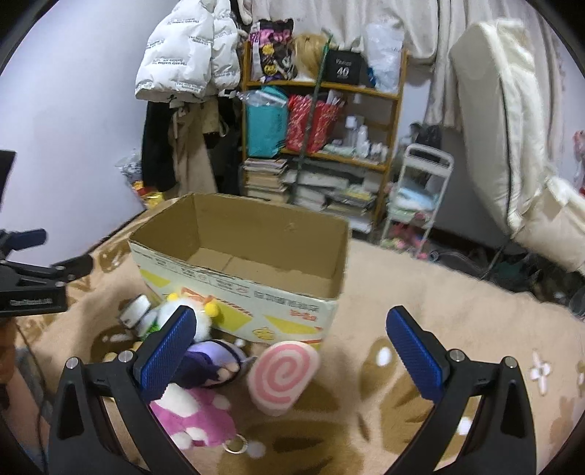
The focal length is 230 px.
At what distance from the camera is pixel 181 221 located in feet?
1.047

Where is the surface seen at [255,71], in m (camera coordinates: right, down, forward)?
(-0.164, -0.774, 0.798)

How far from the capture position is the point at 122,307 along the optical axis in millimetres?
267

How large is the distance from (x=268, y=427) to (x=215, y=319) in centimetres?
14.1

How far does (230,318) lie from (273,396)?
0.099 m

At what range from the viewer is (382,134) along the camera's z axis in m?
1.006

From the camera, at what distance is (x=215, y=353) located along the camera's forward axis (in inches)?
7.15

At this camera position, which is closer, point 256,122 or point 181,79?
point 181,79

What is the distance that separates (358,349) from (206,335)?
18.8 centimetres

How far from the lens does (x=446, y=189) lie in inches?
41.22

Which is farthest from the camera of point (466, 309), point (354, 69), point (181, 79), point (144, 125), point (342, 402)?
point (144, 125)

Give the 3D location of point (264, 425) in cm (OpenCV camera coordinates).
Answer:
(-2.9, 19.3, 17.9)

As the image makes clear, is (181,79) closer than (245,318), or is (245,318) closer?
(245,318)

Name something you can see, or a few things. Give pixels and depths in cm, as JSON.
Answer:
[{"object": "pink-and-white plush", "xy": [197, 417], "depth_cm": 14.6}, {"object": "white cart", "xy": [417, 197], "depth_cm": 81.2}, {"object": "purple plush", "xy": [212, 365], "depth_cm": 16.0}, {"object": "pink spiral cushion", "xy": [282, 376], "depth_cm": 18.4}]

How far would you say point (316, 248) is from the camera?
323mm

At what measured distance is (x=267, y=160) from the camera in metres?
1.018

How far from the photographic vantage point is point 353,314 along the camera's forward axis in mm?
306

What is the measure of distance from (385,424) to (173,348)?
0.242 metres
